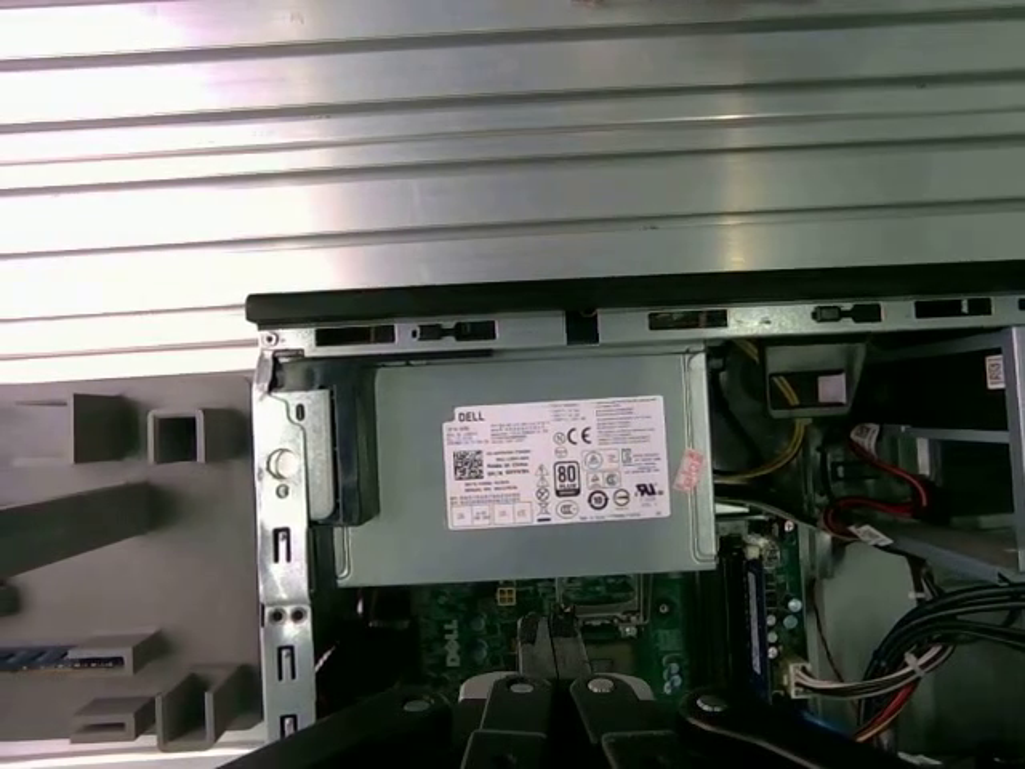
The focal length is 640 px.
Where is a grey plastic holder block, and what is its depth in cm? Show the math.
Position in the image: (200, 436)
Edge pixels: (148, 436), (239, 436)
Size in the image = 239 − 148 = 91 px
Real size ≈ 4.8 cm
Depth = focal length × real size / size in the image = 640 × 4.8 / 91 = 33.8 cm
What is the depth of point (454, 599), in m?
0.36
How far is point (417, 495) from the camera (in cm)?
21.9
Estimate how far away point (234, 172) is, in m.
0.38
